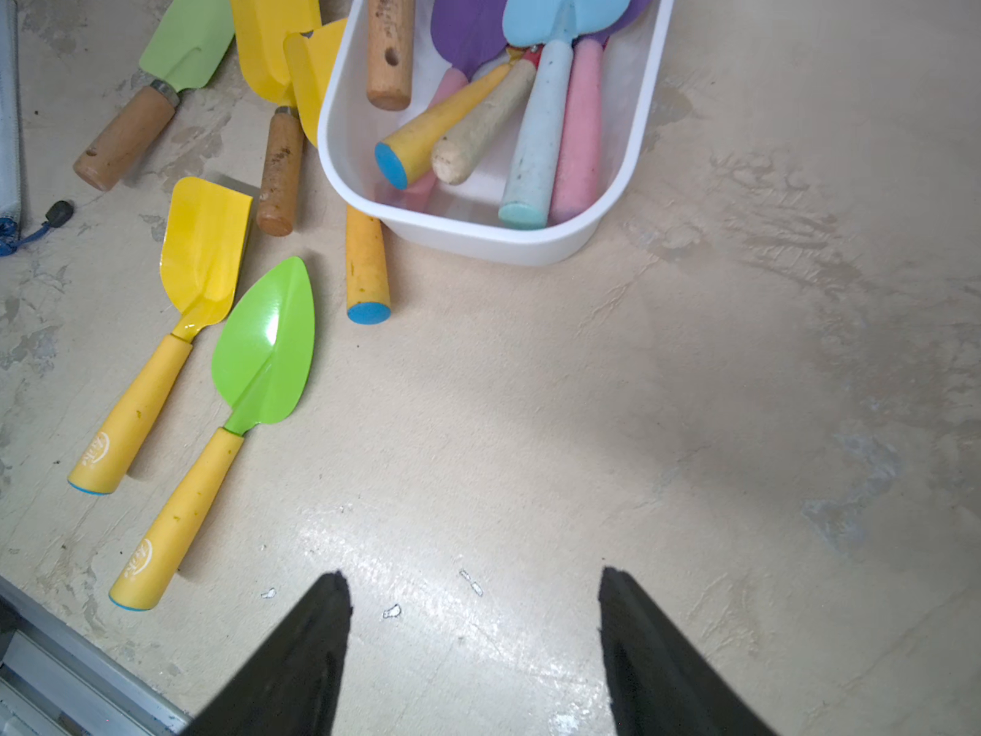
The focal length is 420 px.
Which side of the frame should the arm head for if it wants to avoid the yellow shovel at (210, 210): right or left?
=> right
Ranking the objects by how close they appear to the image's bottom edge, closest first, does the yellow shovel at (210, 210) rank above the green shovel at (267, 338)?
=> no
